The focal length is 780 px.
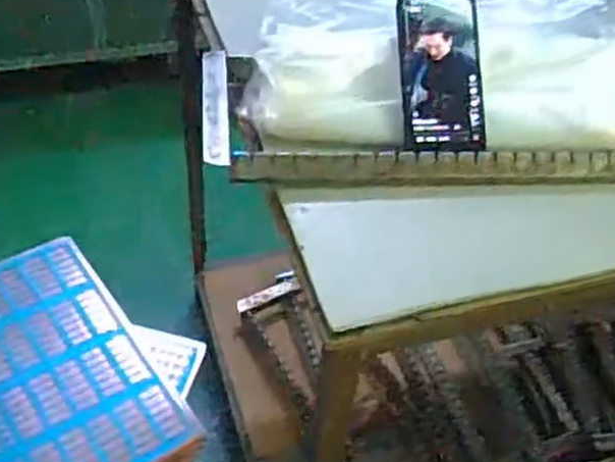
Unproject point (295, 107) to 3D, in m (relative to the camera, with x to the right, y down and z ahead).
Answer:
(-0.011, -0.117, 0.756)

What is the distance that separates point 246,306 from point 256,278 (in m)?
0.057

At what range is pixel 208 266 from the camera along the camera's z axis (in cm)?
156.6

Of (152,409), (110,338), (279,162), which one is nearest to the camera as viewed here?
(279,162)

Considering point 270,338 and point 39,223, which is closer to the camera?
point 270,338

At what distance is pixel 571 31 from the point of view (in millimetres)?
816

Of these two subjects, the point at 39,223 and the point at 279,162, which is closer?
the point at 279,162

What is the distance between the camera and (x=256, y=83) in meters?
0.807

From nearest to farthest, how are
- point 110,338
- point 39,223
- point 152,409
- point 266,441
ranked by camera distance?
1. point 152,409
2. point 110,338
3. point 266,441
4. point 39,223

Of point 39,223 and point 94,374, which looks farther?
point 39,223

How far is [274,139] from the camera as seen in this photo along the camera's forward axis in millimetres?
763

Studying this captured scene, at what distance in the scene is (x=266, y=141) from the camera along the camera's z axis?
768 mm

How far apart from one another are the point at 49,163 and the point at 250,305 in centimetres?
58.1

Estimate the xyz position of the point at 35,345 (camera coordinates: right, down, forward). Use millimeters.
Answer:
(-301, 127, 867)

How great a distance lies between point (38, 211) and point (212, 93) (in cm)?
107.5

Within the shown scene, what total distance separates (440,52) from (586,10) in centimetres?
17.9

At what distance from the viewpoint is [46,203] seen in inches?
67.71

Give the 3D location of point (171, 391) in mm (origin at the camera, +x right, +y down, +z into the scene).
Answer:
(-151, 178, 863)

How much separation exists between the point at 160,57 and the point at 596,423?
4.060 ft

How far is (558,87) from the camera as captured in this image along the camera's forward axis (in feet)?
2.645

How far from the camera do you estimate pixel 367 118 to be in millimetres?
755

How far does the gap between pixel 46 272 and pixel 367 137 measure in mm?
426

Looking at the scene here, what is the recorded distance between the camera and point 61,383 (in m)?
0.837
